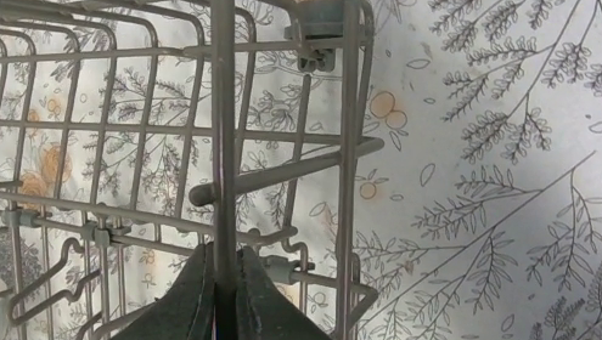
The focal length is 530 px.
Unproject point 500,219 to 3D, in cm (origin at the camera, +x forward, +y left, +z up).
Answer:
(24.5, -8.7, -2.2)

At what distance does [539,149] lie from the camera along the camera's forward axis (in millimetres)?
236

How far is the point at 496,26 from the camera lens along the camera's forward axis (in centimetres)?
23.8

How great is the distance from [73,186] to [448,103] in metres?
0.25

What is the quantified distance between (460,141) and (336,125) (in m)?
0.06

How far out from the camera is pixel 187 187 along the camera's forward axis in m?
0.31

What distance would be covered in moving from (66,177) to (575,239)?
30.5 centimetres

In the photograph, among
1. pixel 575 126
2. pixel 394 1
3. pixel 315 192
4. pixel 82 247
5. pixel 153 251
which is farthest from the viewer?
pixel 82 247

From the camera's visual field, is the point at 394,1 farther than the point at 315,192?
No

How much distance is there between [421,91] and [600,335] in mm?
128

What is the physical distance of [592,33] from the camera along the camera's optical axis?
8.85 inches

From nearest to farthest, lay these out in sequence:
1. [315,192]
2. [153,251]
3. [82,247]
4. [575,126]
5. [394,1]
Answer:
1. [575,126]
2. [394,1]
3. [315,192]
4. [153,251]
5. [82,247]

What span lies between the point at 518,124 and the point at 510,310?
0.08m

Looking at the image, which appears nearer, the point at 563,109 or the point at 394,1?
the point at 563,109

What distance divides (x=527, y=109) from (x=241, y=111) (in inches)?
5.42

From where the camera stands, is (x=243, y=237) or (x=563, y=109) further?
(x=243, y=237)

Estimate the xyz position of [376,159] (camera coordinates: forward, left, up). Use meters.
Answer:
(0.265, -0.036, 0.005)

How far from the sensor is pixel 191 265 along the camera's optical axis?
12.2 centimetres

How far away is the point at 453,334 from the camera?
258mm

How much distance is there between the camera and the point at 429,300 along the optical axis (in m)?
0.26

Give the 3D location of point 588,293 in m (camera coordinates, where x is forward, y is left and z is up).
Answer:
(0.234, -0.119, -0.052)

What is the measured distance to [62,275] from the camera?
363 millimetres

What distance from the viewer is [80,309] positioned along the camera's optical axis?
1.177 ft
